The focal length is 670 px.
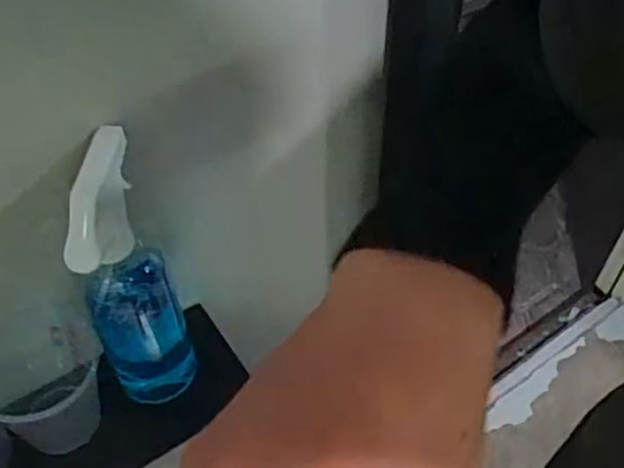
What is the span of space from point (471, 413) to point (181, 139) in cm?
38.4

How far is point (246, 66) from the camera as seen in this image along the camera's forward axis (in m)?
0.471

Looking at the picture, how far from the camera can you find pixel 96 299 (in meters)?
0.470

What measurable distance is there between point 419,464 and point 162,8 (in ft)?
1.076

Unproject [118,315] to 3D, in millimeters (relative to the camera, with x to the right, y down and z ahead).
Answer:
(-135, 57, 486)

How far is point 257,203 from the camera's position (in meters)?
0.600

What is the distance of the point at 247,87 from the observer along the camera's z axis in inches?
19.36

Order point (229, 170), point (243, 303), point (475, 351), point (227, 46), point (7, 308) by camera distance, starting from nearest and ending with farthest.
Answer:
1. point (475, 351)
2. point (227, 46)
3. point (7, 308)
4. point (229, 170)
5. point (243, 303)

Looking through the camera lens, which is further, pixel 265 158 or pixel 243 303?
pixel 243 303

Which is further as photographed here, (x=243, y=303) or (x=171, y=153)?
(x=243, y=303)

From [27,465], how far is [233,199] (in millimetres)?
260

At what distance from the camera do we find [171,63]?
17.94 inches

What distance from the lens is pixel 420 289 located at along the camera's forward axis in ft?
0.672

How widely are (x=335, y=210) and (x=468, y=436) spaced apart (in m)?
0.465

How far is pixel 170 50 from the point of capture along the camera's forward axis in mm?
447

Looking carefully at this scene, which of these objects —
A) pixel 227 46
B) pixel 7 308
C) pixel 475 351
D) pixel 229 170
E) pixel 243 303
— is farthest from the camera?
pixel 243 303

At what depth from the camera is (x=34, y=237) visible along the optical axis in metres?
0.481

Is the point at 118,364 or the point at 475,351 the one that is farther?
the point at 118,364

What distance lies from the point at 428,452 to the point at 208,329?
18.73 inches

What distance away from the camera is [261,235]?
621 millimetres

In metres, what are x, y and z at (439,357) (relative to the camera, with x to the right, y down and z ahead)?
(0.038, 0.037, 0.198)

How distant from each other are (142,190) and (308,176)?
0.143m

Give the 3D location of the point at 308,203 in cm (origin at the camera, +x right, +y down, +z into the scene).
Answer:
(-0.3, -2.9, 62.4)
